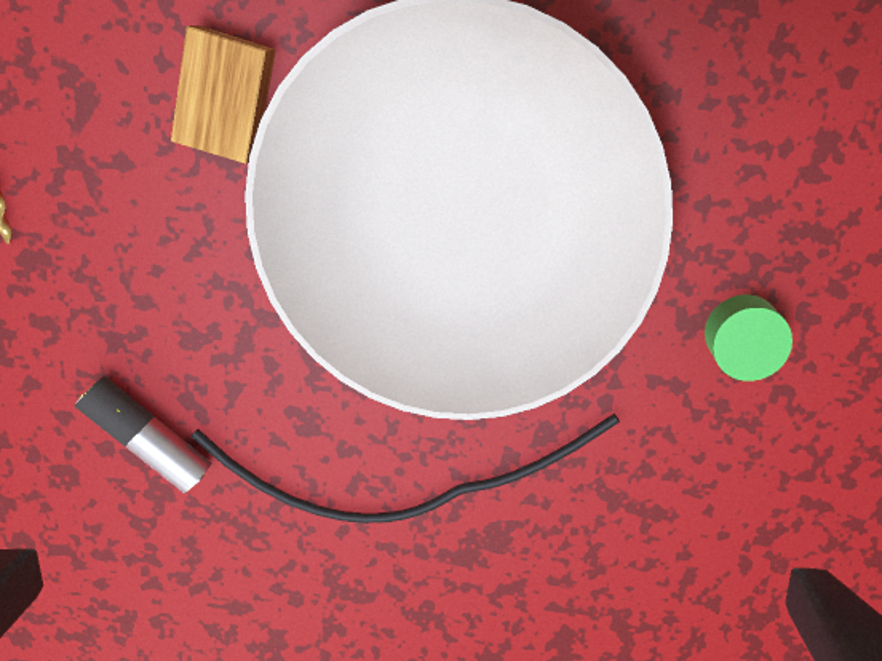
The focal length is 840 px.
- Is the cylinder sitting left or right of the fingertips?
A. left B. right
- B
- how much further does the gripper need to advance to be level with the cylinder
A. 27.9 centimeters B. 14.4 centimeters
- A
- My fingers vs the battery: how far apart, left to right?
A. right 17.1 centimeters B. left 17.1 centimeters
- B
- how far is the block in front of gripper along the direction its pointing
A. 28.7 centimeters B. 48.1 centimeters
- A
